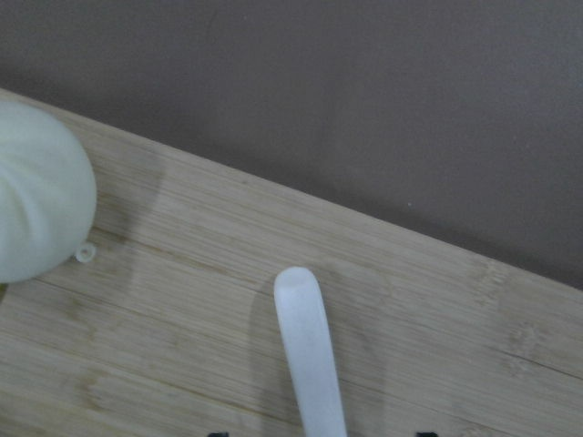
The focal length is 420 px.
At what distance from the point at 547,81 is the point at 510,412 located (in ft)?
0.45

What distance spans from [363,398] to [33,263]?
12.5 centimetres

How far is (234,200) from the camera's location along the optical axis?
15.9 centimetres

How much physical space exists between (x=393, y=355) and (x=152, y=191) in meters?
0.11

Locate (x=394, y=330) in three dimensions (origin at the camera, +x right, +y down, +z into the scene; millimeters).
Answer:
(40, 42, 164)

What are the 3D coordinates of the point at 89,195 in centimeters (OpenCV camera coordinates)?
(-6.6, -0.8, 13.8)

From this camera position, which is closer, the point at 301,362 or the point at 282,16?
the point at 301,362

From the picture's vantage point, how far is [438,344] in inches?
6.49

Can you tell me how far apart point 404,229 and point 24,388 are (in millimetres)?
154

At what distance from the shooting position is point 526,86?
0.18 metres

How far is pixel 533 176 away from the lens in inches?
7.13

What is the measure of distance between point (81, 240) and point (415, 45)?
0.15m

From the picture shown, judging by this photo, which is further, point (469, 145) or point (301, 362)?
point (469, 145)

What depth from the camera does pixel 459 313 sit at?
165mm

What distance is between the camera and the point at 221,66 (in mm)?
172

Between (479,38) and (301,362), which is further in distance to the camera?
(479,38)

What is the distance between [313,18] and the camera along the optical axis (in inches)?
6.85

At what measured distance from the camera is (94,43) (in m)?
0.17

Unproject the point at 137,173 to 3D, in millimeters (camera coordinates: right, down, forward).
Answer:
(-57, -18, 156)

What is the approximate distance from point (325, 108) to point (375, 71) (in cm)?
2.6

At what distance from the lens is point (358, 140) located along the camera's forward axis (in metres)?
0.18
